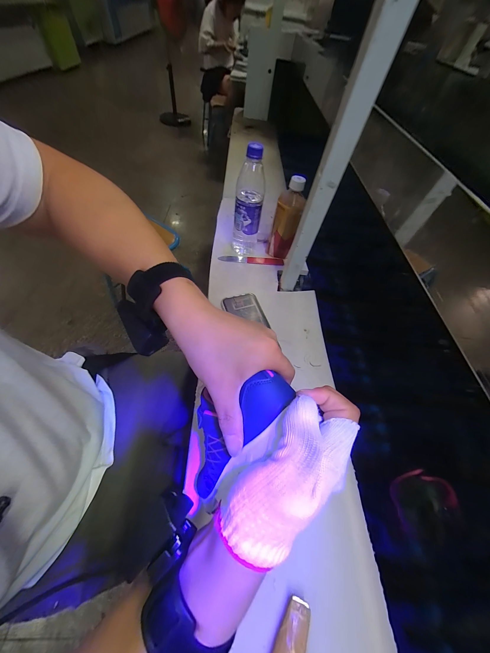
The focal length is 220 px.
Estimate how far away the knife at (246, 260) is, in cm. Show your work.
Edges: (218, 257), (283, 262)
Actual size across the view ≈ 17.3 cm
Apparent size = √((283 - 218)² + (262 - 257)²) = 65 px
Depth = focal length × actual size / apparent size = 220 × 17.3 / 65 = 58.6 cm
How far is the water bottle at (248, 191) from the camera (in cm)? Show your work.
Edges: (253, 141), (245, 255)
Actual size across the view ≈ 26.5 cm
Apparent size = √((253 - 245)² + (255 - 141)²) = 114 px
Depth = focal length × actual size / apparent size = 220 × 26.5 / 114 = 51.1 cm
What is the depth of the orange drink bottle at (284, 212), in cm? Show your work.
Edges: (298, 175), (275, 258)
Actual size across the view ≈ 20.8 cm
Apparent size = √((298 - 275)² + (258 - 175)²) = 86 px
Depth = focal length × actual size / apparent size = 220 × 20.8 / 86 = 53.2 cm
